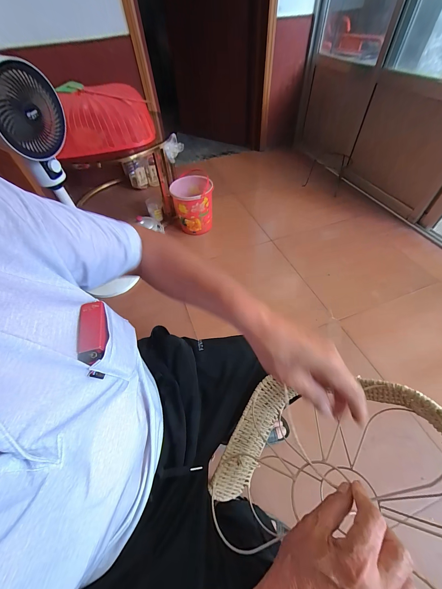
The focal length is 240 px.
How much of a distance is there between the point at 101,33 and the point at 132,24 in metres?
0.163

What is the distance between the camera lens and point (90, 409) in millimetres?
264

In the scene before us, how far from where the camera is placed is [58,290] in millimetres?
231

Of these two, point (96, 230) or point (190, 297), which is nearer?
point (96, 230)

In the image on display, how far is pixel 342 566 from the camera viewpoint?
21.8cm

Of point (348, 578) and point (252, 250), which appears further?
point (252, 250)

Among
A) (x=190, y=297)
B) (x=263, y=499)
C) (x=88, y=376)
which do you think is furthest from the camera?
(x=263, y=499)

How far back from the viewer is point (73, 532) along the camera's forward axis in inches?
9.36

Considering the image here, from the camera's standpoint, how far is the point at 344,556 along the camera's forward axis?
0.222 m

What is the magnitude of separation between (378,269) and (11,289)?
4.674 feet

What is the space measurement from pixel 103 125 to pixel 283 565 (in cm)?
142.7

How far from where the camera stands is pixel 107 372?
266 mm

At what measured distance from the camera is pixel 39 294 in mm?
217

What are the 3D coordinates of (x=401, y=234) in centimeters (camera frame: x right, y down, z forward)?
(105.0, -34.9, 138.0)

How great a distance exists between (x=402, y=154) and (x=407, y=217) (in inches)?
14.19

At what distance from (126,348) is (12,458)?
137 millimetres

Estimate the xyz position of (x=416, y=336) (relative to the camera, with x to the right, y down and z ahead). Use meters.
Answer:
(0.875, 0.187, 1.063)

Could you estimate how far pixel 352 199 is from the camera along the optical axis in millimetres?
1609

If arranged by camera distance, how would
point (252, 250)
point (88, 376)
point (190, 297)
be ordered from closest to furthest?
1. point (88, 376)
2. point (190, 297)
3. point (252, 250)

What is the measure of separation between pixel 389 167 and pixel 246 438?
5.733 feet

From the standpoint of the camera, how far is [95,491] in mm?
258

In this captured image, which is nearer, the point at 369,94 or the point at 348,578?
the point at 348,578

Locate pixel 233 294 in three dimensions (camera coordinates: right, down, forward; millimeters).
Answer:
(17, 0, 313)
